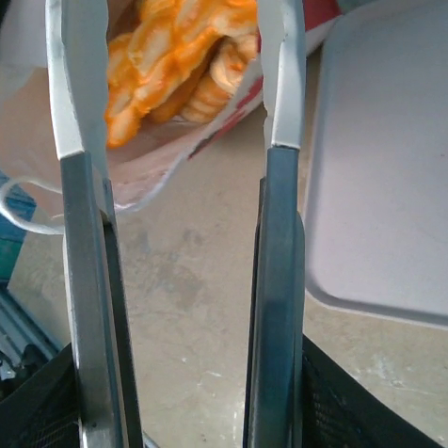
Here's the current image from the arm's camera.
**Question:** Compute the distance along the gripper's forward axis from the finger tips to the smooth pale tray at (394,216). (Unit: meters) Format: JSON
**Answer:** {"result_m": 0.179}

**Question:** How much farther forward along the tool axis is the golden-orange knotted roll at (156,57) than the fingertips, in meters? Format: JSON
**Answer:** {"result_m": 0.223}

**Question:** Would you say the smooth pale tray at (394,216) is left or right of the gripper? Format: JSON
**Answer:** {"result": "right"}

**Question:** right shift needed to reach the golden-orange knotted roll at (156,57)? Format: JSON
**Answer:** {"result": false}

